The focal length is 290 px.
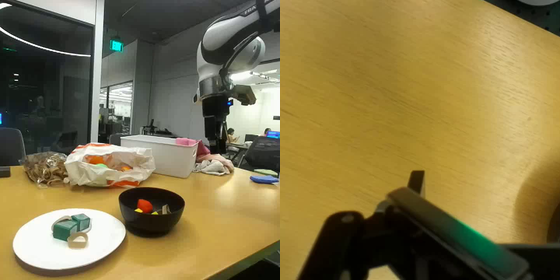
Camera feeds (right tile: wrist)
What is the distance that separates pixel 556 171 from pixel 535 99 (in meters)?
0.093

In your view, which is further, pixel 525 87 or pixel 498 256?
pixel 525 87

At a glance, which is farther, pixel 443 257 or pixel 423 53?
pixel 423 53

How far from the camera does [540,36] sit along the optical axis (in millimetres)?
319

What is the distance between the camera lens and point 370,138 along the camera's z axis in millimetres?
337

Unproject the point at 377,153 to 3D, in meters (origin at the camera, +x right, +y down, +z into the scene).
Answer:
(-0.048, 0.016, 0.339)

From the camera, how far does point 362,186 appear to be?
34.3cm

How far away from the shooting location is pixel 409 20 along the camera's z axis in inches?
12.70

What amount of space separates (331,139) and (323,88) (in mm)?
58

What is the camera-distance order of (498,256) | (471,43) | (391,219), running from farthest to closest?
(471,43)
(391,219)
(498,256)

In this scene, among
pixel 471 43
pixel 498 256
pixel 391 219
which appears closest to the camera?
pixel 498 256

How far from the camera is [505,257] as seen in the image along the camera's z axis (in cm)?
7.5

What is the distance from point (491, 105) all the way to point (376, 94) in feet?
0.435

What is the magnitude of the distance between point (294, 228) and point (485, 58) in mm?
298

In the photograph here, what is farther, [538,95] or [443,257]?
[538,95]

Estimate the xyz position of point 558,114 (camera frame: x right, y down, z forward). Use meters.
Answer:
(0.167, -0.030, 0.329)

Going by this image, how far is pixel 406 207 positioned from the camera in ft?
0.354

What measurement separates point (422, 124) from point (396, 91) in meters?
0.047

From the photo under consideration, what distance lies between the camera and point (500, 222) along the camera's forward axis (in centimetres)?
34.5

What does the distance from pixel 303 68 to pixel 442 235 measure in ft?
0.978

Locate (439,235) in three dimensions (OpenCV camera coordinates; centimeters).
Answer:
(0.6, 3.0, 8.8)

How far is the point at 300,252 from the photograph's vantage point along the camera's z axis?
1.160 ft

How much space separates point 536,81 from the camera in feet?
1.067
